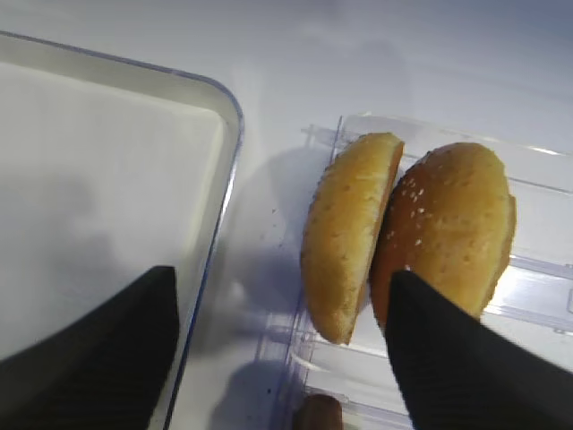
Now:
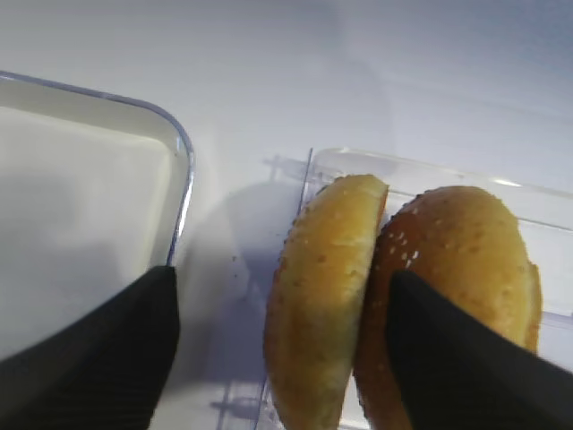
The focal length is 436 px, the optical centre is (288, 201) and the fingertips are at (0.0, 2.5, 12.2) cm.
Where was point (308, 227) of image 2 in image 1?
[336, 169]
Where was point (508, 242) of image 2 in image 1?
[494, 179]
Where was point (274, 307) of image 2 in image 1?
[309, 228]
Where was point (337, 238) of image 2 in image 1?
[358, 174]
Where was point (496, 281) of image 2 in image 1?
[480, 207]
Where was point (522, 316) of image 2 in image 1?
[500, 232]
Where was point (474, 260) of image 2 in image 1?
[465, 191]
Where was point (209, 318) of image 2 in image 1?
[252, 262]
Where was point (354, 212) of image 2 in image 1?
[373, 156]
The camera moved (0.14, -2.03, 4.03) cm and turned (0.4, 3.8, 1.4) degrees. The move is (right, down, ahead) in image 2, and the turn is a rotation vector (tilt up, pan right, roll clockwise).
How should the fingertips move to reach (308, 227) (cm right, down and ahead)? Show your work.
In image 1: (336, 169)
Lens distortion: small
Corrected for the turn = (336, 169) rotated by (-0.4, -3.8, -1.4) degrees = (306, 171)
Shift in y = 171 - 227 = -56 px
Pixels from centre = 171 - 201 = -30 px
Depth = (focal length * move down - pixels from centre * move ahead) / shift = (436 * (-2.03) - (-30) * 4.03) / (-56) = (-885.08 - (-120.9)) / (-56) = -764.18 / (-56) = 13.6 cm
Right of the camera = (x - centre x) * depth / focal length = (308 - 288) * 13.6 / 436 = 0.6 cm
Down from the camera = (y - centre y) * depth / focal length = (227 - 201) * 13.6 / 436 = 0.8 cm
Offset = (right, down, depth) - fingertips = (0.6, 0.8, 13.6) - (0.0, 2.5, 12.2) = (0.6, -1.7, 1.4) cm
Would closing now pinch that exact spot? no
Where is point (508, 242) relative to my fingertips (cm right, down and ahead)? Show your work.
In image 1: (494, 179)
Lens distortion: small
Corrected for the turn = (494, 179) rotated by (-0.4, -3.8, -1.4) degrees = (459, 178)
Shift in y = 178 - 242 = -64 px
Pixels from centre = 178 - 201 = -23 px
Depth = (focal length * move down - pixels from centre * move ahead) / shift = (436 * (-2.03) - (-23) * 4.03) / (-64) = (-885.08 - (-92.69)) / (-64) = -792.39 / (-64) = 12.4 cm
Right of the camera = (x - centre x) * depth / focal length = (508 - 288) * 12.4 / 436 = 6.3 cm
Down from the camera = (y - centre y) * depth / focal length = (242 - 201) * 12.4 / 436 = 1.2 cm
Offset = (right, down, depth) - fingertips = (6.3, 1.2, 12.4) - (0.0, 2.5, 12.2) = (6.3, -1.3, 0.2) cm
Would closing now pinch that exact spot? no
